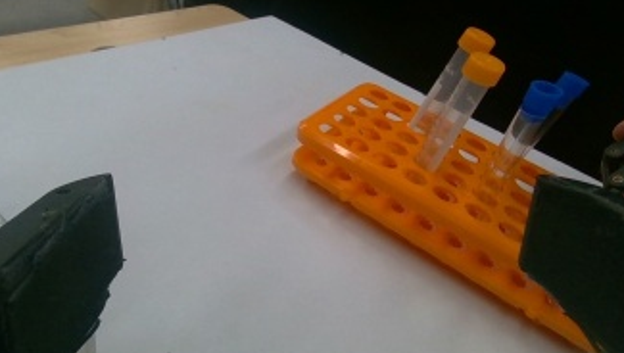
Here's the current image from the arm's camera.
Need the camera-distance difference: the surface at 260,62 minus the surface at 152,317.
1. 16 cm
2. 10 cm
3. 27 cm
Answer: 3
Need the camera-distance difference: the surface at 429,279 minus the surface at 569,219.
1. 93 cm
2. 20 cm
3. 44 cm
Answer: 2
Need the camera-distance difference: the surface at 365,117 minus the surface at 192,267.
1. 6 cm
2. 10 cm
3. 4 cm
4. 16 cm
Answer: 2
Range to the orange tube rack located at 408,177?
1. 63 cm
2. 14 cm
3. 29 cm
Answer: 3
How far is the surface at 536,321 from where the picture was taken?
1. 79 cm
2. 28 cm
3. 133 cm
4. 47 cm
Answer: 2
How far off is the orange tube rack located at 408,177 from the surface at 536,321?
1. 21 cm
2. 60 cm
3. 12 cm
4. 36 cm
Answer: 3
